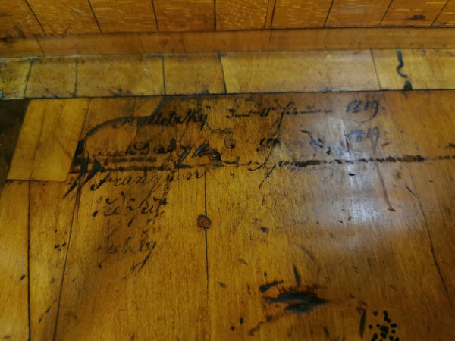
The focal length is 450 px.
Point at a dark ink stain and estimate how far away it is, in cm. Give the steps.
Location: (299, 301)
Edge pixels: (267, 298), (325, 302)
Size in the image = √((325 - 267)² + (302 - 298)²) = 58 px
True size ≈ 2.8 cm
Depth = focal length × true size / size in the image = 450 × 2.8 / 58 = 21.7 cm
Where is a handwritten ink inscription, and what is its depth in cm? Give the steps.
Location: (211, 146)
Edge pixels: (68, 192), (384, 110)
Size in the image = √((384 - 68)² + (192 - 110)²) = 326 px
True size ≈ 18.0 cm
Depth = focal length × true size / size in the image = 450 × 18.0 / 326 = 24.8 cm
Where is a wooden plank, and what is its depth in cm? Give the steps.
Location: (299, 72)
Edge pixels: (224, 72), (374, 72)
Size in the image = 374 - 224 = 150 px
True size ≈ 8.9 cm
Depth = focal length × true size / size in the image = 450 × 8.9 / 150 = 26.7 cm
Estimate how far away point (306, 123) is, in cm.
25.4
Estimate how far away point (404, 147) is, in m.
0.249
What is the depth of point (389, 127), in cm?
25.4
